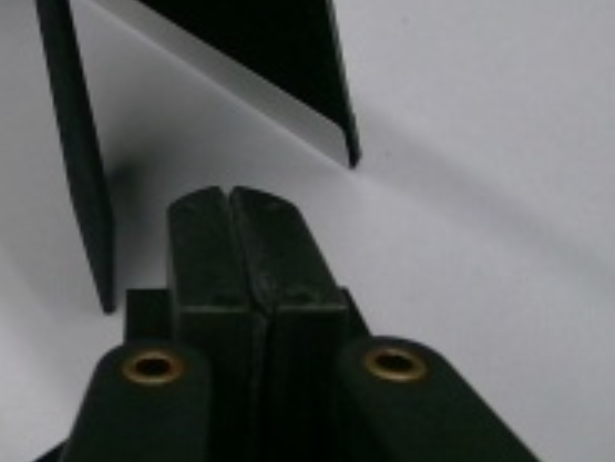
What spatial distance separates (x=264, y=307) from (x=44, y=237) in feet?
0.55

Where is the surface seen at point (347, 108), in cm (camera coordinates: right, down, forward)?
(1.1, -3.8, 23.1)

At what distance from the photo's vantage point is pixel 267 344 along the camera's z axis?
81 millimetres

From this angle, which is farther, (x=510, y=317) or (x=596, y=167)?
(x=596, y=167)

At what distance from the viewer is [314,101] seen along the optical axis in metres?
0.24

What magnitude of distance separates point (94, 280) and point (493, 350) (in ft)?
0.38

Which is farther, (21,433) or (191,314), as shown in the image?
(21,433)

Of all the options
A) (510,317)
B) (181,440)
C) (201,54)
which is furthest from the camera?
(201,54)

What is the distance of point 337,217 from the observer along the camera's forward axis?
0.776 feet

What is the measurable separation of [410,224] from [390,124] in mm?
40

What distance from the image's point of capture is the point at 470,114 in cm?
26.0

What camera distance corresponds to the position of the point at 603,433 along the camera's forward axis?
0.672ft

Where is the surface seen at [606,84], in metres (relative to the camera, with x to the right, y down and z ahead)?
(0.100, -0.051, 0.269)

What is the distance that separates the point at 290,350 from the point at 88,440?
0.03 metres

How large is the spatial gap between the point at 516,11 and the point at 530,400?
15.1cm

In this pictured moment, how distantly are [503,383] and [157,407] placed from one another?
0.529 ft

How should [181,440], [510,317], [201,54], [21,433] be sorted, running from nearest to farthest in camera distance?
[181,440] → [21,433] → [510,317] → [201,54]

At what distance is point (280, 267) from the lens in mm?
87

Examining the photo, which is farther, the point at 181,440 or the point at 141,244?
the point at 141,244

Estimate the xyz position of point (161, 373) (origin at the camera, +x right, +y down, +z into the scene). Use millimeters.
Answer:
(-15, 14, 72)

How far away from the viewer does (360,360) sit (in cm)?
7.5

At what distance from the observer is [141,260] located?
22.5 cm

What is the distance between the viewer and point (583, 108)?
26.3cm
